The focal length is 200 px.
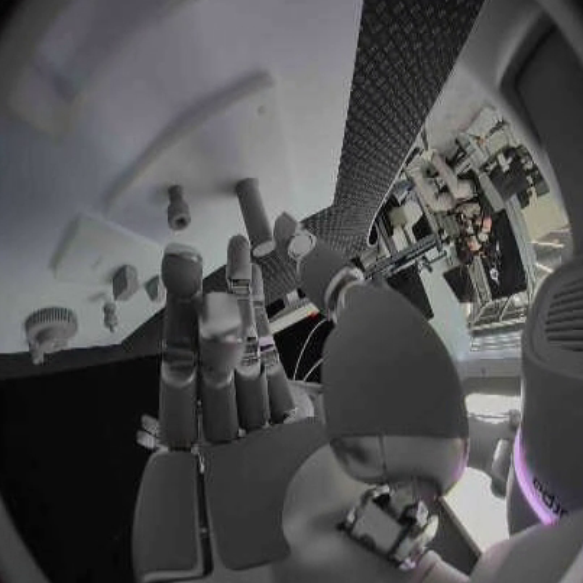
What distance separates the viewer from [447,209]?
171.8 centimetres

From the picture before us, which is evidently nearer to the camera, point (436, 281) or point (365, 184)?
point (365, 184)

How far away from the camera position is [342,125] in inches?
4.81

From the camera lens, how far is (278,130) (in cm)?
10.6

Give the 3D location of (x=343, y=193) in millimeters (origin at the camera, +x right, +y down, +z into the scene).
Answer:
(64, -99, 225)

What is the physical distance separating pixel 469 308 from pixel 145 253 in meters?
3.374

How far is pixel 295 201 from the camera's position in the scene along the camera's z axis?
0.625 ft

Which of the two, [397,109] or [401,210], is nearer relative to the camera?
[397,109]

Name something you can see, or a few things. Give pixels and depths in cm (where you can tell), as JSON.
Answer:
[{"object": "short peg", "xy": [180, 206], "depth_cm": 9.5}, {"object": "toothed gear", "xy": [49, 333]}]

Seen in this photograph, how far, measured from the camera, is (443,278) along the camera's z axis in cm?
232.7

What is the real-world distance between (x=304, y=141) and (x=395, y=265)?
120.0cm

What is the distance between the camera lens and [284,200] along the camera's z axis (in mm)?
178

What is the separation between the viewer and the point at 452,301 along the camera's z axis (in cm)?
227.6

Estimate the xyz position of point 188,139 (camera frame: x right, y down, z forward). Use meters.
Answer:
(-0.053, -0.063, 0.081)

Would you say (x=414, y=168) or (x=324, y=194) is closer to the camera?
(x=324, y=194)

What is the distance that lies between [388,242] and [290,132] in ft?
3.673

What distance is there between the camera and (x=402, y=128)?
148 millimetres

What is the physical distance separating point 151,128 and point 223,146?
4.0 centimetres
